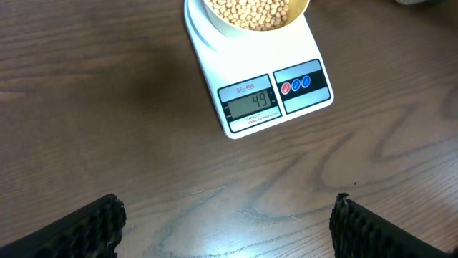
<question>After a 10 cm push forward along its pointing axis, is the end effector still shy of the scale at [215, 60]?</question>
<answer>Yes.</answer>
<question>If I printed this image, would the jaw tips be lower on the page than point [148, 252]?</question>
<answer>No.</answer>
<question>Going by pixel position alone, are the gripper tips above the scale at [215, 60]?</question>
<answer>No.</answer>
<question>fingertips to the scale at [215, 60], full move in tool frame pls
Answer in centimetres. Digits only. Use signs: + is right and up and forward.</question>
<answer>-1.8, 2.5, 21.0</answer>
